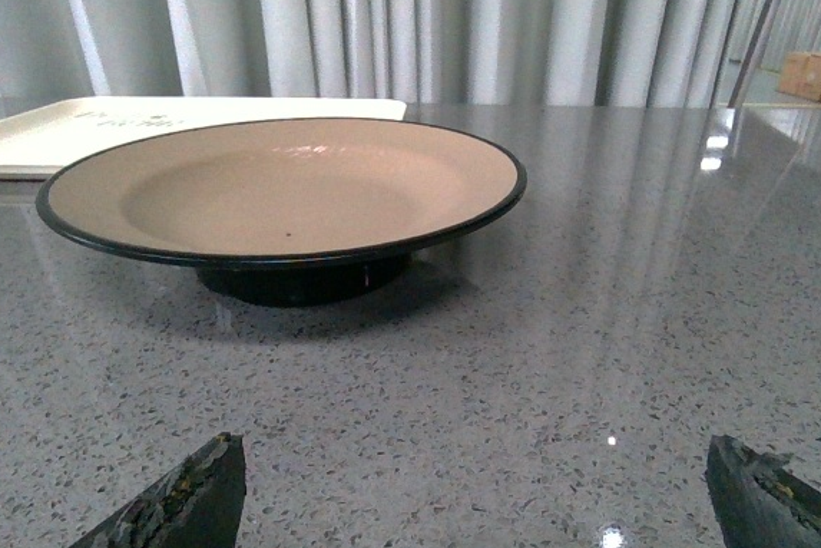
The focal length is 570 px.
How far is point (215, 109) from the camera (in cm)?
63.0
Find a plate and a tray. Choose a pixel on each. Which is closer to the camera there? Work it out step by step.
Plate: at (294, 194), depth ~ 33.4 cm
Tray: at (26, 145), depth ~ 50.7 cm
Compare the depths: 33.4 < 50.7
Answer: plate
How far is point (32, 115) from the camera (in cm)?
56.6
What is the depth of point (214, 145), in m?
0.340
